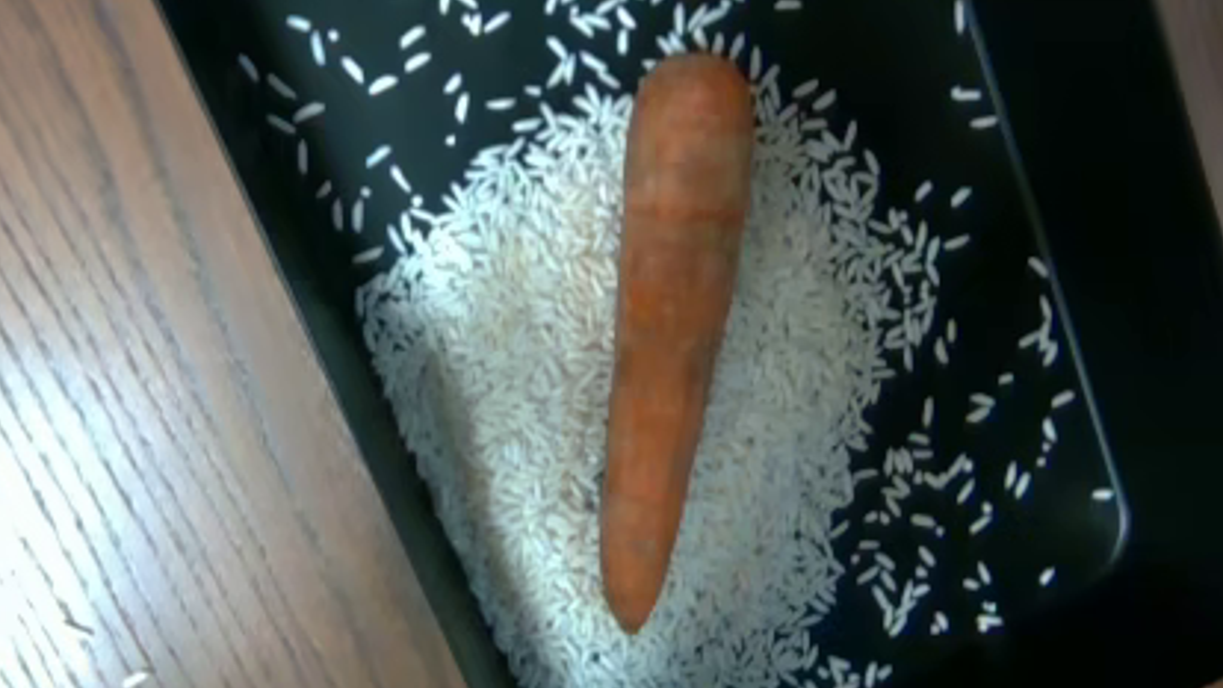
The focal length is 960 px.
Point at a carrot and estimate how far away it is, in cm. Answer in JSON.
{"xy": [692, 119], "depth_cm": 20.0}
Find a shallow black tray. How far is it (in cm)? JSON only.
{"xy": [1165, 606], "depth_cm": 24.2}
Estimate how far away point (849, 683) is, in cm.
24.9
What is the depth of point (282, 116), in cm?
21.3
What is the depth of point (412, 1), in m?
0.213
